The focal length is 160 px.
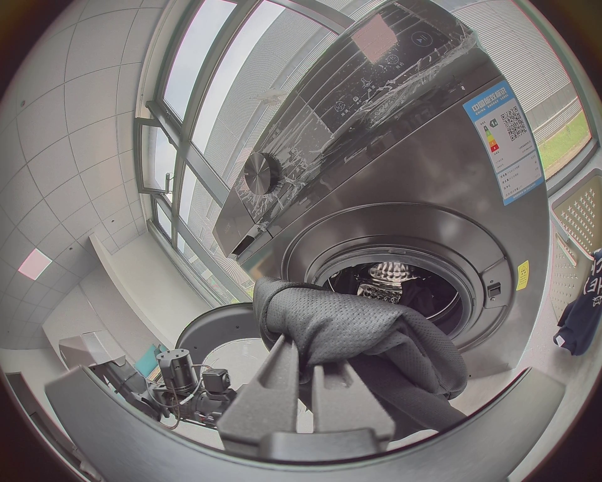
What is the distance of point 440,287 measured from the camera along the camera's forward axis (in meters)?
0.33

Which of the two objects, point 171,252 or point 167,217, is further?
point 171,252

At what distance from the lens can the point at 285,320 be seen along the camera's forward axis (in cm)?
8.3

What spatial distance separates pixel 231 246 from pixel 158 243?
4.08 meters

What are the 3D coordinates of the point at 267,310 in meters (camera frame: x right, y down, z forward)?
(-0.021, 0.043, 0.096)

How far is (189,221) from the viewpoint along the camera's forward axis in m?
2.26

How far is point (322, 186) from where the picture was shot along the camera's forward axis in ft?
0.62

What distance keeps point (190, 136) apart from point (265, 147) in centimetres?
176.3

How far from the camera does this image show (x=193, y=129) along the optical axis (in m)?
1.21

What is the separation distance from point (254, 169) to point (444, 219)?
24.4 centimetres

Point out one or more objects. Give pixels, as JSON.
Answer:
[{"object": "white perforated laundry basket", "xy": [580, 219]}, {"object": "cloth", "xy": [358, 332]}, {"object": "dark blue garment", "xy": [580, 307]}]

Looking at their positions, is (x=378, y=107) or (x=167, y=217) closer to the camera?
(x=378, y=107)

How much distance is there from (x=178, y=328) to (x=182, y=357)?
3795 mm

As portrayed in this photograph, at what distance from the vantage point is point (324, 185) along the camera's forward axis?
18.8 cm

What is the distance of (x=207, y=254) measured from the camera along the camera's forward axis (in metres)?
2.44

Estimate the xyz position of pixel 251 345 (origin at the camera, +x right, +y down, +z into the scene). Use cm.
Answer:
(-12.0, 25.1, 33.8)

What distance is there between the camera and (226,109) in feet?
3.24
